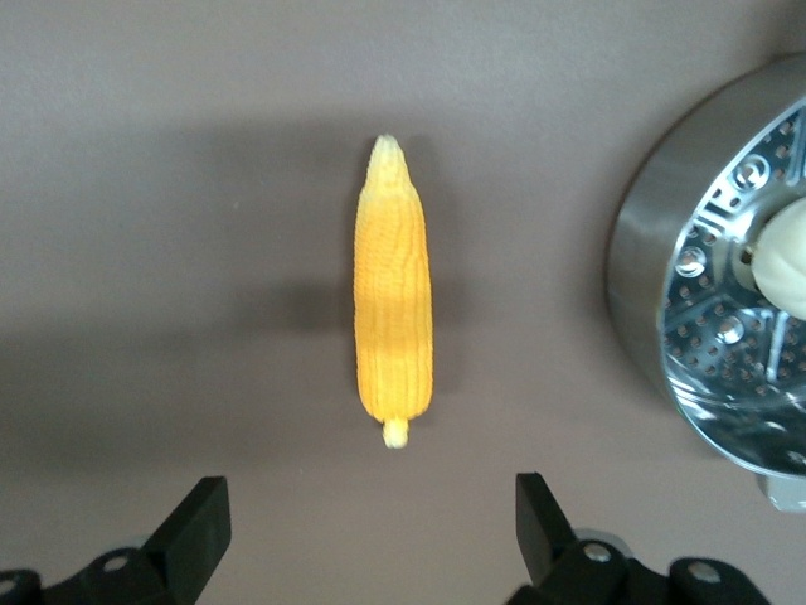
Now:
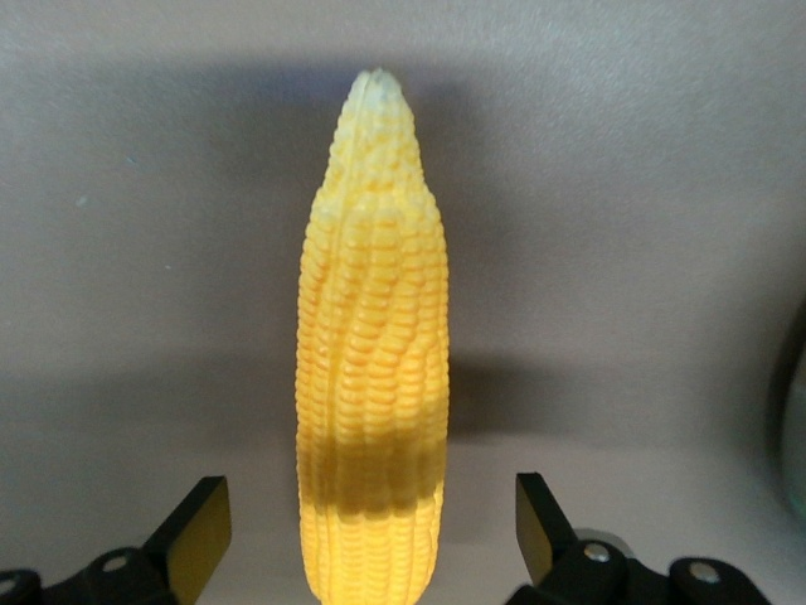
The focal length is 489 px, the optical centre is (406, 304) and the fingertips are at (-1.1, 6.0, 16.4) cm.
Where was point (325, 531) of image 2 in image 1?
[373, 361]
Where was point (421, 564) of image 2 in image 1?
[423, 383]
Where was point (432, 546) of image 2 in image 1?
[429, 374]
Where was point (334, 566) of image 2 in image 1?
[380, 380]
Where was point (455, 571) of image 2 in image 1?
[445, 414]
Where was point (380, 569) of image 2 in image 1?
[403, 379]
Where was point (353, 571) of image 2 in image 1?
[388, 383]
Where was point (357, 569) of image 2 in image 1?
[390, 382]
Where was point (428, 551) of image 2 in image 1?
[427, 376]
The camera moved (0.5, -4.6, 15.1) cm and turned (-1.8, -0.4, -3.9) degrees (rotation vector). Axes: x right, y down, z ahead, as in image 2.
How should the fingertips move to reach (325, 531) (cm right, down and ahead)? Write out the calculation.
In image 1: (373, 361)
Lens distortion: small
Without the rotation = (373, 361) rotated by (1.8, 0.4, 3.9) degrees = (373, 343)
Shift in y = 343 - 531 = -188 px
Pixels from centre = 343 - 304 = 39 px
Depth = (focal length * move down - pixels from centre * move ahead) / shift = (489 * (-4.6) - 39 * 15.1) / (-188) = (-2249.4 - 588.9) / (-188) = -2838.3 / (-188) = 15.1 cm
Right of the camera = (x - centre x) * depth / focal length = (325 - 406) * 15.1 / 489 = -2.5 cm
Down from the camera = (y - centre y) * depth / focal length = (531 - 304) * 15.1 / 489 = 7.0 cm
From the fingertips = (right, down, depth) - fingertips = (-2.5, 7.0, 15.1) - (-1.1, 6.0, 16.4) = (-1.4, 1.0, -1.3) cm
Between the fingers? yes
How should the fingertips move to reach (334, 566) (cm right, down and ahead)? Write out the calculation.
In image 1: (380, 380)
Lens distortion: small
Without the rotation = (380, 380) rotated by (1.8, 0.4, 3.9) degrees = (379, 363)
Shift in y = 363 - 566 = -203 px
Pixels from centre = 363 - 304 = 59 px
Depth = (focal length * move down - pixels from centre * move ahead) / shift = (489 * (-4.6) - 59 * 15.1) / (-203) = (-2249.4 - 890.9) / (-203) = -3140.3 / (-203) = 15.5 cm
Right of the camera = (x - centre x) * depth / focal length = (334 - 406) * 15.5 / 489 = -2.3 cm
Down from the camera = (y - centre y) * depth / focal length = (566 - 304) * 15.5 / 489 = 8.3 cm
From the fingertips = (right, down, depth) - fingertips = (-2.3, 8.3, 15.5) - (-1.1, 6.0, 16.4) = (-1.2, 2.3, -0.9) cm
Between the fingers? no
